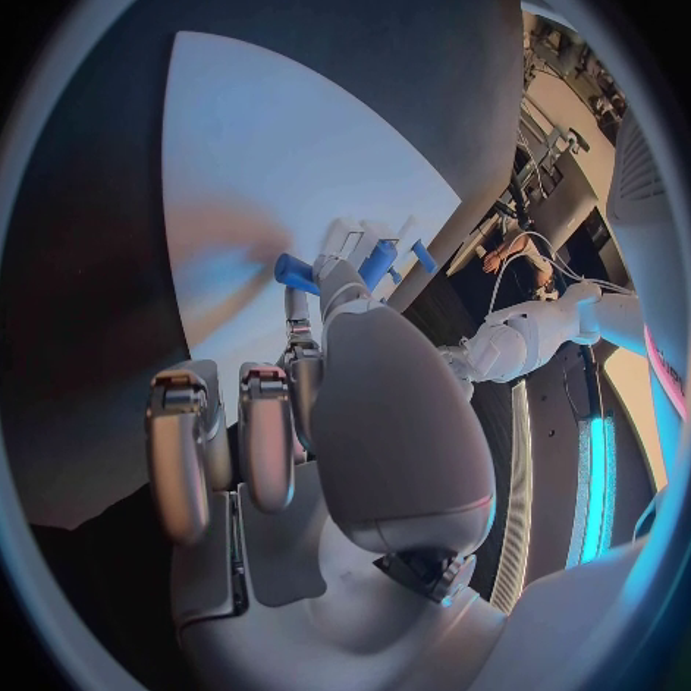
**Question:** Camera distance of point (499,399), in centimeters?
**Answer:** 211.3 centimeters

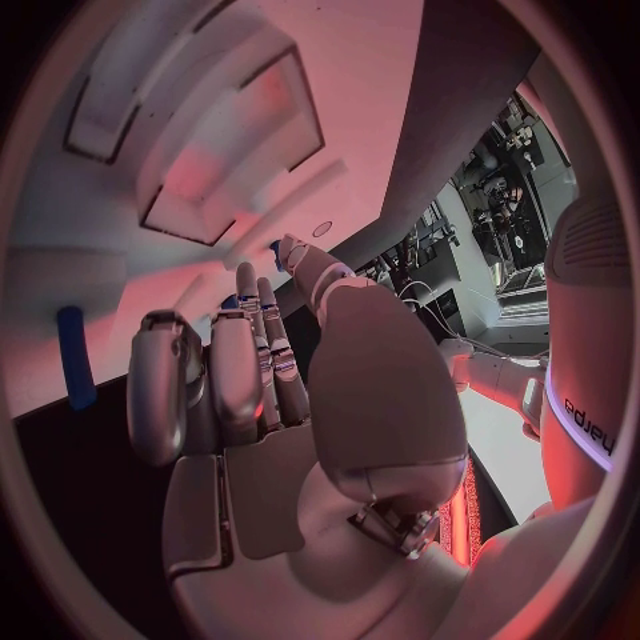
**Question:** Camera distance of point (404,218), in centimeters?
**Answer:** 34.2 centimeters

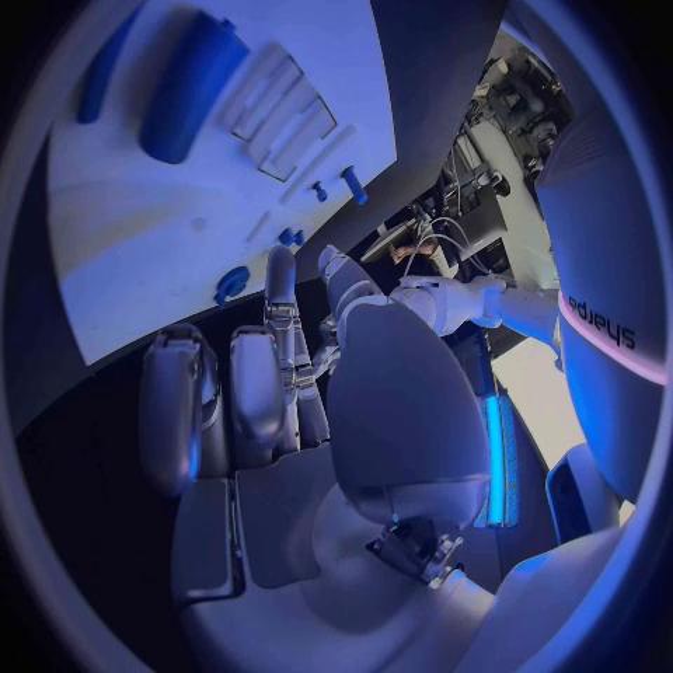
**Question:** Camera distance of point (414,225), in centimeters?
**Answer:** 153.3 centimeters

